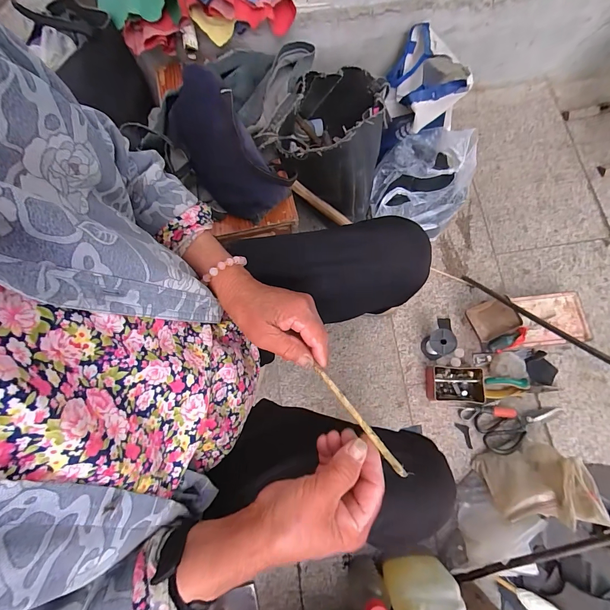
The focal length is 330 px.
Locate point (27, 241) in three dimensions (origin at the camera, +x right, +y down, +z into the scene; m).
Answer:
(-0.148, -0.034, 0.174)

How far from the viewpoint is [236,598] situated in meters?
0.668

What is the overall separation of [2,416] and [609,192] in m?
1.286

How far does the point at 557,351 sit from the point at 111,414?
3.064 ft

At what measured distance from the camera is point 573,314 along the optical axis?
0.773m

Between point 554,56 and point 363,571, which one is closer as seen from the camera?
point 363,571

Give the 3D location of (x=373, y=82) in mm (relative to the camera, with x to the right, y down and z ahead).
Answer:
(167, -544, 801)

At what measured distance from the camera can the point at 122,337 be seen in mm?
229

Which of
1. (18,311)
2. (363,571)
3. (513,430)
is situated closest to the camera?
(18,311)

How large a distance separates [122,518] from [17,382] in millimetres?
124

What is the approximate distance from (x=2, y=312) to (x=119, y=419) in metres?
0.098

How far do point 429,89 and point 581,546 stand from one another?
0.932 metres

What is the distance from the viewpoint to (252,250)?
0.417 metres

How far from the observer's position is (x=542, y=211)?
2.968 feet

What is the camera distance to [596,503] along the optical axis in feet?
1.954

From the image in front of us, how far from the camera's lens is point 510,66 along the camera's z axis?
983 mm

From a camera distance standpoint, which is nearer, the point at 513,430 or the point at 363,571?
the point at 363,571

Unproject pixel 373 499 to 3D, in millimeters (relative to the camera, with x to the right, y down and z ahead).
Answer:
(55, 156, 263)

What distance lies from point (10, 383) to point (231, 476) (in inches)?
10.29

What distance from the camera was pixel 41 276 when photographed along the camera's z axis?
179mm

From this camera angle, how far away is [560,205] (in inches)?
35.61

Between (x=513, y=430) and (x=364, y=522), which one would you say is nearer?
(x=364, y=522)

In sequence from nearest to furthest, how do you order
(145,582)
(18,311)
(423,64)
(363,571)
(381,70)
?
(18,311) → (145,582) → (363,571) → (423,64) → (381,70)
